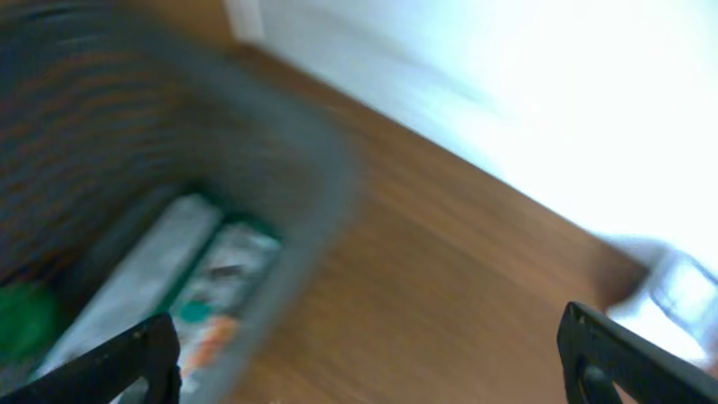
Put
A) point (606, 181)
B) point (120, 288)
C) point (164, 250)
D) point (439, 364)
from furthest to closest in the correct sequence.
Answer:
point (606, 181) > point (439, 364) > point (164, 250) > point (120, 288)

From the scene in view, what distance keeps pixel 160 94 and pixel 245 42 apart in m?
0.314

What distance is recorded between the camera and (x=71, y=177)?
37.1 centimetres

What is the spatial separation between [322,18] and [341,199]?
0.279 meters

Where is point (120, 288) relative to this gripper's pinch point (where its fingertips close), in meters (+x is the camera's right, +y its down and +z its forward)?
(-0.246, 0.055, 0.277)

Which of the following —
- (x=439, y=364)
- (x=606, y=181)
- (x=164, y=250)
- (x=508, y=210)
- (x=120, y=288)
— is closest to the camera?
(x=120, y=288)

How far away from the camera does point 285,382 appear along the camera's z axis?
0.441 m

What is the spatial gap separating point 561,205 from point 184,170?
0.575 meters

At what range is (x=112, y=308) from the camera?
36.3 cm

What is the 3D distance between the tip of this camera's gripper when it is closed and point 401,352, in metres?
0.417

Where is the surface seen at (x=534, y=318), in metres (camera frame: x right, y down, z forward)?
(0.251, 0.166, 0.521)

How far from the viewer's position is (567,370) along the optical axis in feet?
0.274

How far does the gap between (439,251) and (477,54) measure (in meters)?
0.278

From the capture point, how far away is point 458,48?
47.6cm

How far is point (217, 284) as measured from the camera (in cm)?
41.2

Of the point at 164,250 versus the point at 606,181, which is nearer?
the point at 164,250

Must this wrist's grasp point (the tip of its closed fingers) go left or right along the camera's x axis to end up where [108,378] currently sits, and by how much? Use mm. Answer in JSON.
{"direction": "left", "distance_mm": 48}

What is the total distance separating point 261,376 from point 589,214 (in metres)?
0.536

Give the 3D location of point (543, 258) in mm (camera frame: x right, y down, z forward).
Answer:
(285, 87, 564)

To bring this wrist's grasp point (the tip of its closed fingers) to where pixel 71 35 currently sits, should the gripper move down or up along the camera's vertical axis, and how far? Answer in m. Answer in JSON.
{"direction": "up", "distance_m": 0.173}

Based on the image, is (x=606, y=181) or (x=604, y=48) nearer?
(x=604, y=48)

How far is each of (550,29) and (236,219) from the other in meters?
0.428

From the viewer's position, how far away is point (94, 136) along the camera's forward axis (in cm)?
37.0

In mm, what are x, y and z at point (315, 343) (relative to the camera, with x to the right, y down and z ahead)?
(-57, 181, 465)

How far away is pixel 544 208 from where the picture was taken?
60.5 centimetres

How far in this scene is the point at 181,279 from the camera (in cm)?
39.9

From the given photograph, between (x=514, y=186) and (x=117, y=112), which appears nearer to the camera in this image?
(x=117, y=112)
